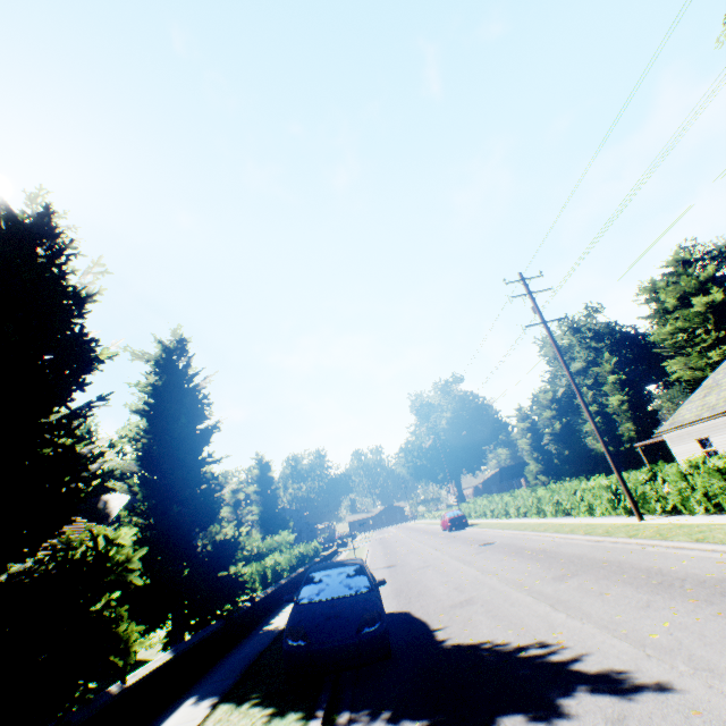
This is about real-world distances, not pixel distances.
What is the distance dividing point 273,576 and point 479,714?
1600 cm

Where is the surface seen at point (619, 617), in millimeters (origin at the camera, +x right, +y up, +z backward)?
(4280, -4242, -6047)

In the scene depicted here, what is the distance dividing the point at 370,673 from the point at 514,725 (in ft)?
10.4

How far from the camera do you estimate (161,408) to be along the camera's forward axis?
12.7 metres

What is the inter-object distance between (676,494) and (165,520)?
17.2m

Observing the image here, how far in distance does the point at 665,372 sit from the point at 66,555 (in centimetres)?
8255

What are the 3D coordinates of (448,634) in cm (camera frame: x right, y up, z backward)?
(171, -541, -723)

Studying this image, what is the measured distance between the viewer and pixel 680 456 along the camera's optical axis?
23.4 meters

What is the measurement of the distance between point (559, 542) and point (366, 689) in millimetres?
11533

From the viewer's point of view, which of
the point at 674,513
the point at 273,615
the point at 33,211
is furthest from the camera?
the point at 674,513

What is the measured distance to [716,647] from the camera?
4512 mm

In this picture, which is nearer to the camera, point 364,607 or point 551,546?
point 364,607

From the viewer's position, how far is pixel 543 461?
46.1m

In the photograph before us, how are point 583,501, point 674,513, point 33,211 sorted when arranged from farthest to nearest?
point 583,501
point 674,513
point 33,211

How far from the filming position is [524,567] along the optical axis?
11.4m

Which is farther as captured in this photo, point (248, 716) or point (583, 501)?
point (583, 501)

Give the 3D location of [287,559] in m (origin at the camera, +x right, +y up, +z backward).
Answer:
(-4.32, -11.27, -20.78)

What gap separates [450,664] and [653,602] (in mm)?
3714

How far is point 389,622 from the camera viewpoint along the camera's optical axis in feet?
30.0

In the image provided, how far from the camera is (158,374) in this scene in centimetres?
1241

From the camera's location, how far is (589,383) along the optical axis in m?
59.8

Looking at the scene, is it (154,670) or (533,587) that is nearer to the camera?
(154,670)

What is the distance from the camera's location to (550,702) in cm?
422
